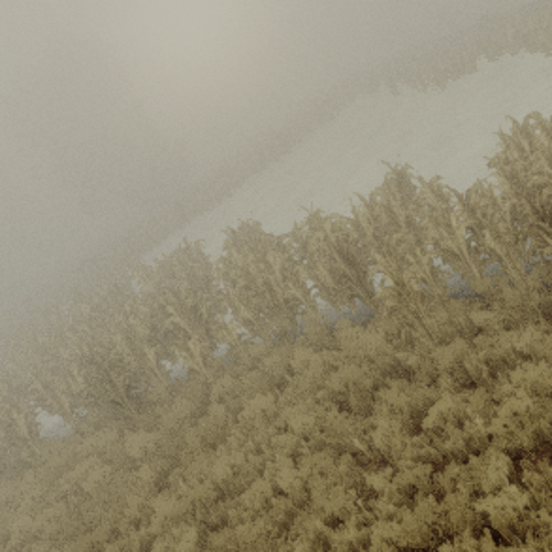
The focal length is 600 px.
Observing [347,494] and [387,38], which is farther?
[387,38]

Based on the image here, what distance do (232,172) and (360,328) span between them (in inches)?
1310

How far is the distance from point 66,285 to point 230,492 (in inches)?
1348

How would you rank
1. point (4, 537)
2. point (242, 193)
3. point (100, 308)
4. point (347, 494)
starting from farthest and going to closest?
point (242, 193), point (100, 308), point (4, 537), point (347, 494)

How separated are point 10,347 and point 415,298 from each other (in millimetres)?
25386

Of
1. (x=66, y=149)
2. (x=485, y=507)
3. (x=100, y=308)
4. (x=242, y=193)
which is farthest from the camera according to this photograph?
(x=66, y=149)

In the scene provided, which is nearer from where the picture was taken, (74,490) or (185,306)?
(74,490)

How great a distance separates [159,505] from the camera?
9.89m

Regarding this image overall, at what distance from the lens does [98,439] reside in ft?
45.9

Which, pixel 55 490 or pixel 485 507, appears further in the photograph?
pixel 55 490

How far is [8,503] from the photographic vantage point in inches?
556

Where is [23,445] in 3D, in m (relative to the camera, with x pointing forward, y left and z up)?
(15.40, 6.20, -4.01)

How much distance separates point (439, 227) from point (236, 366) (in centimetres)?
521

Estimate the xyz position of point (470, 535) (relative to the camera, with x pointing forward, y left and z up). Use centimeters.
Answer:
(632, -187, -245)

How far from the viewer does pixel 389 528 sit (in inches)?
272

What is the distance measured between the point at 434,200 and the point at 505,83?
15.1 meters

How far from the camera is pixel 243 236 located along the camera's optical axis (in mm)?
19837
